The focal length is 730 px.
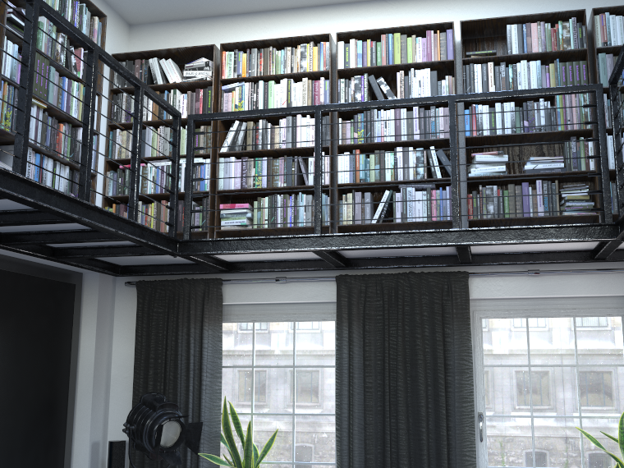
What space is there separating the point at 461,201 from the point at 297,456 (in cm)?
218

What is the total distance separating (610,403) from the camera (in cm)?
484

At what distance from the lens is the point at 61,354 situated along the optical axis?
517cm

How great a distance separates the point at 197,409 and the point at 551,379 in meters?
2.49

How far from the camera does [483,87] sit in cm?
503

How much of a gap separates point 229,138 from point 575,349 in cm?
289

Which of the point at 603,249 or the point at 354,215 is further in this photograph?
the point at 354,215

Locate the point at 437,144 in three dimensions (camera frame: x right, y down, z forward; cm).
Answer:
(89, -63, 513)

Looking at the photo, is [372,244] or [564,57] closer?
[372,244]

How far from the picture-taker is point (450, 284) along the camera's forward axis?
5006 mm

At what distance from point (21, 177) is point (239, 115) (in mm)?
1846

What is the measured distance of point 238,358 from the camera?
18.1 feet

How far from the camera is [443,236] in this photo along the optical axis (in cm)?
424

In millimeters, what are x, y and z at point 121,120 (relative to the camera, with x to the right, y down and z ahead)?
(-1467, -876, 5662)

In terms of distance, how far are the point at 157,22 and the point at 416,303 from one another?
316cm

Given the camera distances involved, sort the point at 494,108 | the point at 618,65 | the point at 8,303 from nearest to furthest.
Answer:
the point at 618,65 → the point at 8,303 → the point at 494,108

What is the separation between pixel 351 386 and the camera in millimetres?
5017

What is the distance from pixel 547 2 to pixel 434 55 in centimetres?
97

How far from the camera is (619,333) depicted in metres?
4.90

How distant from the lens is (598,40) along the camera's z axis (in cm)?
489

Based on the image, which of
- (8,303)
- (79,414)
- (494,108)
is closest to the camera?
(8,303)

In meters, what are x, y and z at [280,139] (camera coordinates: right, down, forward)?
(-0.23, -0.69, 5.32)

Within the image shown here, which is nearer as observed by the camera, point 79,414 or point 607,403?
point 607,403
